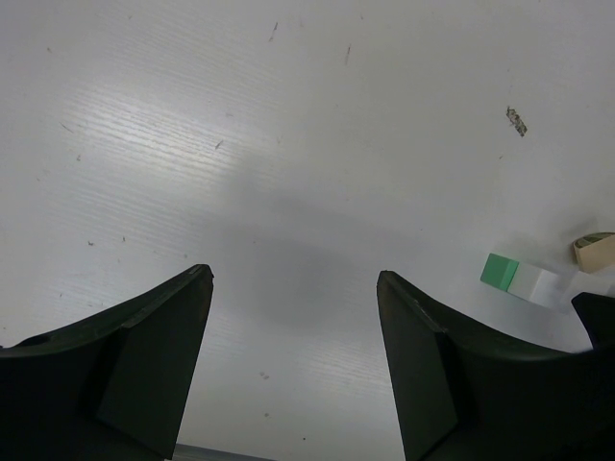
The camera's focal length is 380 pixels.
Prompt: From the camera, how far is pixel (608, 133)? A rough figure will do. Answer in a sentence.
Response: Its depth is about 37 centimetres.

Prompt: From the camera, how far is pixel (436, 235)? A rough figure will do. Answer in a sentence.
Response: Its depth is about 36 centimetres.

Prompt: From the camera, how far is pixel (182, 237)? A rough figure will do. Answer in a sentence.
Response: Its depth is about 32 centimetres.

